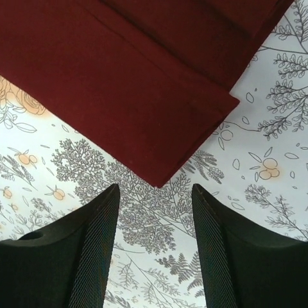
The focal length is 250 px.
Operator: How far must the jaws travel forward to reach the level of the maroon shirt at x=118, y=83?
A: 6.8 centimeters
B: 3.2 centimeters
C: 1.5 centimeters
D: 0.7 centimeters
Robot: A
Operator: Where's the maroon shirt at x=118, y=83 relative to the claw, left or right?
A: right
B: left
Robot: B
